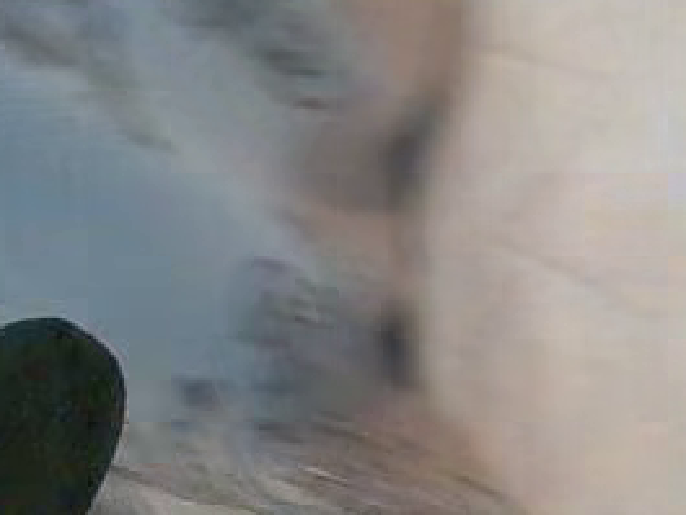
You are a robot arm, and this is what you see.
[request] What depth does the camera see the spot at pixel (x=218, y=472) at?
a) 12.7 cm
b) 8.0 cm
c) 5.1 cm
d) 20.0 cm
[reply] d
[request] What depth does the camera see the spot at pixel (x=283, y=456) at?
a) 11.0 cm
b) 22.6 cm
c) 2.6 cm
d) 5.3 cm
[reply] b
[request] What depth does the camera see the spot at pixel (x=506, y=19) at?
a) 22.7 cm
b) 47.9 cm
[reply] b
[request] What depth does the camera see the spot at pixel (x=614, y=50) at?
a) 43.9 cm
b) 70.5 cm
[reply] a
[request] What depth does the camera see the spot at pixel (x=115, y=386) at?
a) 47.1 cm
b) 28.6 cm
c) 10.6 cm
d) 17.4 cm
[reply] c
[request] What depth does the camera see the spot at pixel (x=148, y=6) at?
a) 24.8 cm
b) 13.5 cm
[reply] a
